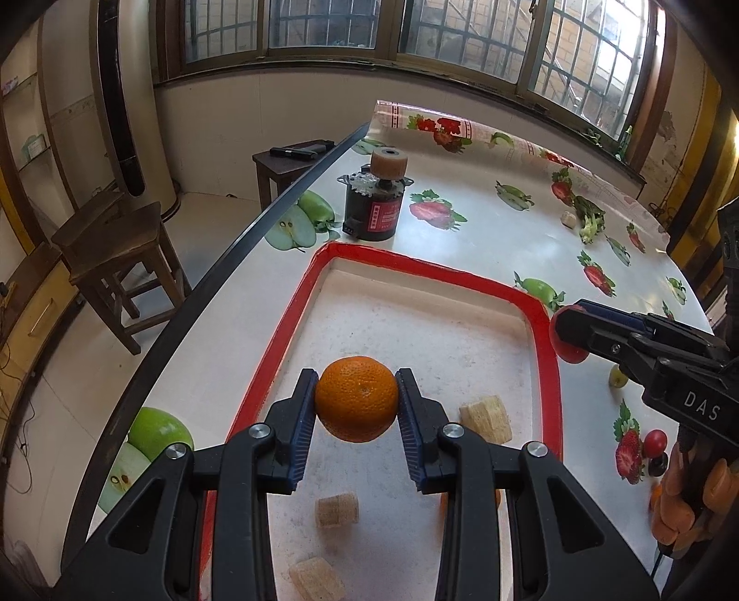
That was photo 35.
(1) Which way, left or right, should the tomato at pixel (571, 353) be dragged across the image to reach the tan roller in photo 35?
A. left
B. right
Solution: A.
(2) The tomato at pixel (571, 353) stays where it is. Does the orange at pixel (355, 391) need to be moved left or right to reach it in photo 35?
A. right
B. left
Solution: A.
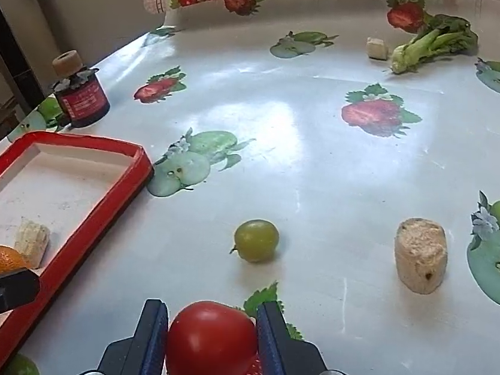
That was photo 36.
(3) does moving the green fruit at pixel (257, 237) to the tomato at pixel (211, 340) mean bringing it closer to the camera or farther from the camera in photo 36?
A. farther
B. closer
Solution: B.
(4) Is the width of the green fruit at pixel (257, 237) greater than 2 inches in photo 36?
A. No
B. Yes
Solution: A.
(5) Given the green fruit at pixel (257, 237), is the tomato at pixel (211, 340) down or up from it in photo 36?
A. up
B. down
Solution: B.
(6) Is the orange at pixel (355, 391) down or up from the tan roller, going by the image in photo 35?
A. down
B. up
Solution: A.
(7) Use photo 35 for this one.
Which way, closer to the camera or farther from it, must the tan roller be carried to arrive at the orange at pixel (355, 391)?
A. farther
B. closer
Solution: B.
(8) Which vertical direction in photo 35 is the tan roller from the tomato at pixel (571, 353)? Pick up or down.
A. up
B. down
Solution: A.
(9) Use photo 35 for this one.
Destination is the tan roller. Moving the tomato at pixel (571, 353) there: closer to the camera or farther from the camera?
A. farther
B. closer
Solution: A.
